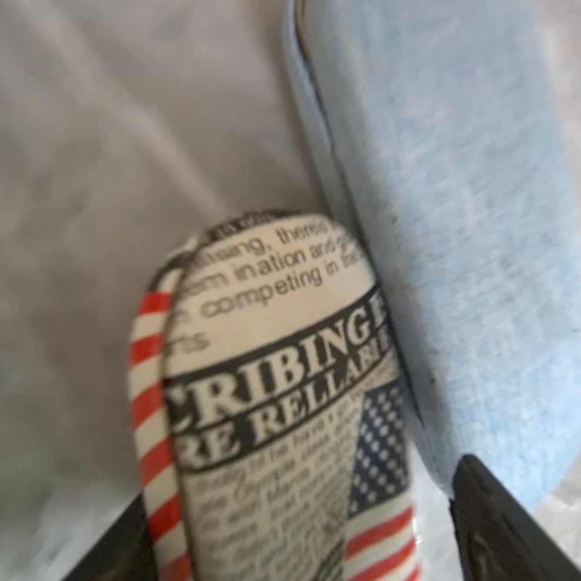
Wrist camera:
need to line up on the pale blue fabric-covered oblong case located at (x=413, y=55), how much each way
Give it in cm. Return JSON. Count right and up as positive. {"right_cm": 2.0, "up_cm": 8.5}
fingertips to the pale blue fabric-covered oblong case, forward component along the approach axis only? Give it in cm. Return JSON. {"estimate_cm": 3.5}
